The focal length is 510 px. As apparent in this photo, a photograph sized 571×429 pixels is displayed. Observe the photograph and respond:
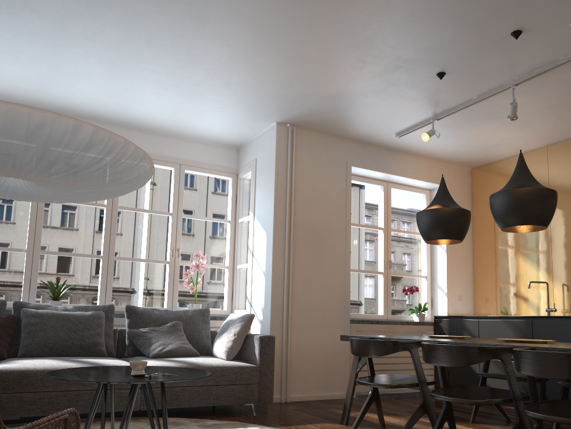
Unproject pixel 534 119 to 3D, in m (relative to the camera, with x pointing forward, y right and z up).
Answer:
(5.06, 2.43, 0.92)

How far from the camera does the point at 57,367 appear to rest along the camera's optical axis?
3.47 meters

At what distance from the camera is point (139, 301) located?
27.3m

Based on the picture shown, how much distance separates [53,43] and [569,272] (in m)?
5.24

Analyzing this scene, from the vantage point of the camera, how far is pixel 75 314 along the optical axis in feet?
14.0

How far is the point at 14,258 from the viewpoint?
2127 inches

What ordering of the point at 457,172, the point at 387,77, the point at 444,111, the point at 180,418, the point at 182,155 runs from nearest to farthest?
1. the point at 180,418
2. the point at 387,77
3. the point at 444,111
4. the point at 182,155
5. the point at 457,172

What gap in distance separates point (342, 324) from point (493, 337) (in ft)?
5.06

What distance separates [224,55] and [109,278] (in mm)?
2542

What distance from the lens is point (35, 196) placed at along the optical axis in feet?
9.83

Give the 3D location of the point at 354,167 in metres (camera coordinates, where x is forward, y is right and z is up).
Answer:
(5.73, 0.77, 0.52)

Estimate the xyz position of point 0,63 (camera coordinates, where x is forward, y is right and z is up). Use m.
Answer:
(4.28, -2.33, 1.22)

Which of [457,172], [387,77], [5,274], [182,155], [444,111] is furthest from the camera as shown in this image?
[5,274]

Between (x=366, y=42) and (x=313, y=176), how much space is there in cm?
186

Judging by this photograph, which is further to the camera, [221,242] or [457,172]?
[221,242]

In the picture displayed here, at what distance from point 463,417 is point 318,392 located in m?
1.42

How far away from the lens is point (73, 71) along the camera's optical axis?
14.3 ft

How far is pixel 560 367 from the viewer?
2127 mm

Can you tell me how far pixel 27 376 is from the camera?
3.33m

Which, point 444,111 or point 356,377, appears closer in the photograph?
point 356,377

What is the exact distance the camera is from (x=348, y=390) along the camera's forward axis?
385 cm

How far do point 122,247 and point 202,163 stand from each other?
53.4 meters

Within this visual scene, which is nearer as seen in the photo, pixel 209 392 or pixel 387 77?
pixel 209 392
